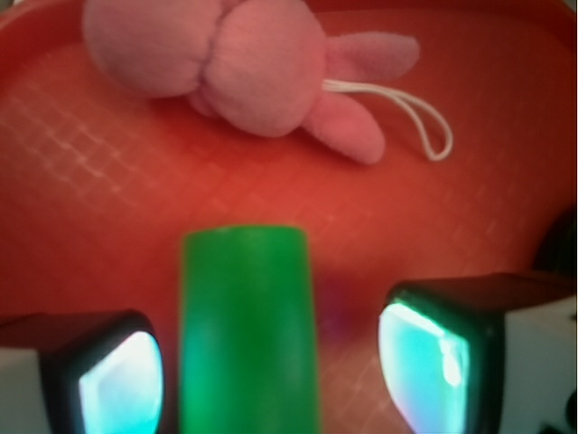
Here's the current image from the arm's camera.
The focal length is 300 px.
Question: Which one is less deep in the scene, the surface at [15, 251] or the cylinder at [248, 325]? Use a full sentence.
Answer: Depth-wise, of the surface at [15, 251] and the cylinder at [248, 325], the nearer is the cylinder at [248, 325].

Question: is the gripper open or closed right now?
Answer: open

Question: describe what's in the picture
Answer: A green cylindrical object sits between two gripper fingers over a red tray, with a pink plush toy with a white string loop lying behind it.

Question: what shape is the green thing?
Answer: roughly a cylinder

